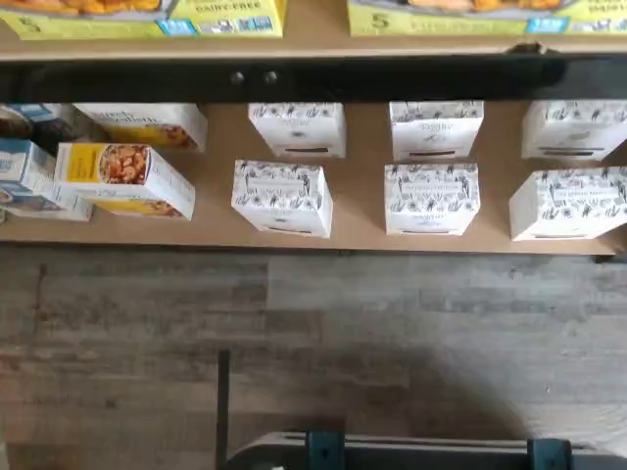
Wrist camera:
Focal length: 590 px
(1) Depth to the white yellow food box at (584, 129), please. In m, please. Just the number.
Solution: 0.846
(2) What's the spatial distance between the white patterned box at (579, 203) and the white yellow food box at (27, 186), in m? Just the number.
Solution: 0.753
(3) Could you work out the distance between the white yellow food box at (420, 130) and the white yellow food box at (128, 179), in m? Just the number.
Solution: 0.424
